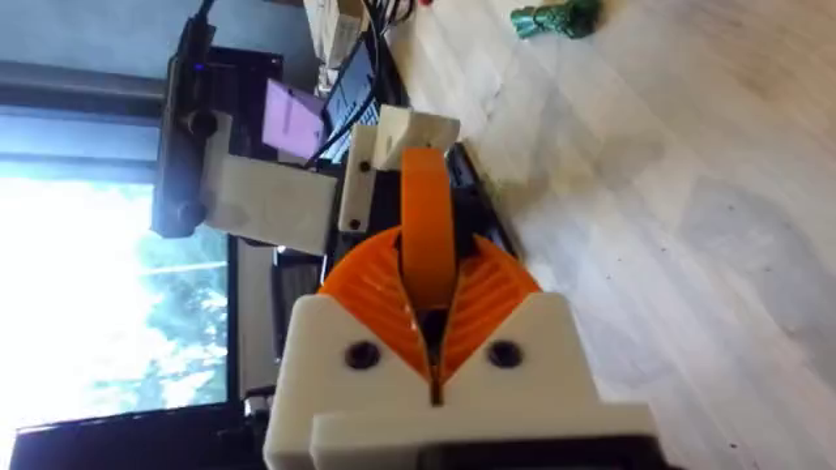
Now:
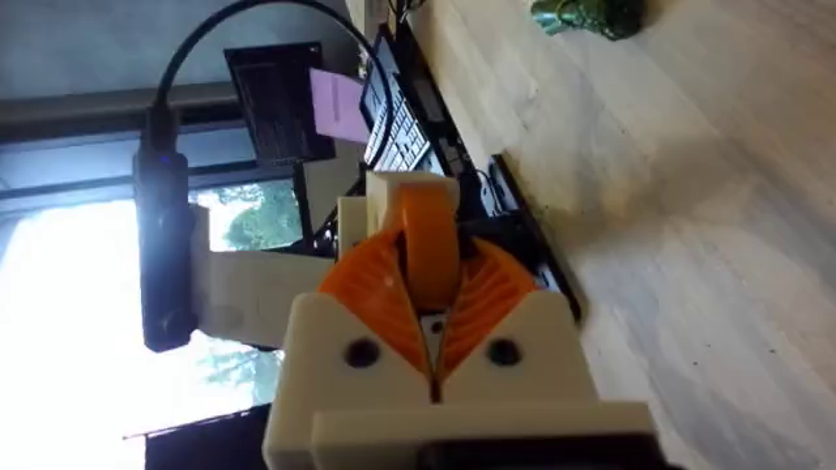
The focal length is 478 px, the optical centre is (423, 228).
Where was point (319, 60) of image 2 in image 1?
[279, 73]
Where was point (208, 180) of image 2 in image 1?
[132, 176]
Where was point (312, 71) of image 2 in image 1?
[270, 82]
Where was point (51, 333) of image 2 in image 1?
out of view
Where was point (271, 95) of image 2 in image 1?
[223, 96]
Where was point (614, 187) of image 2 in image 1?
[559, 155]
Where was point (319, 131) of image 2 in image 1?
[265, 140]
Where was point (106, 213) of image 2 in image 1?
[6, 192]
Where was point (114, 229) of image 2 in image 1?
[12, 210]
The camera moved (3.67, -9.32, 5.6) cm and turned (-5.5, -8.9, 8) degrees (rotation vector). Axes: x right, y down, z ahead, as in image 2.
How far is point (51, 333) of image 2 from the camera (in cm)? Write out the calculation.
Match in image 1: out of view, so can't triangulate
Estimated depth ≈ 284.6 cm
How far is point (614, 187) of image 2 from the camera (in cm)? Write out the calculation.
Match in image 1: (559, 155)
Lens distortion: small
With the camera's turn undone = (559, 155) rotated by (5.5, 8.9, -8) degrees = (631, 76)
Shift in y = 76 − 187 = -111 px
Pixels from centre = 76 − 228 = -152 px
Depth = (focal length × move down − pixels from centre × move ahead) ÷ shift = (478 × (-9.32) − (-152) × 5.6) ÷ (-111) = (-4454.96 − (-851.2)) ÷ (-111) = -3603.76 ÷ (-111) = 32.5 cm
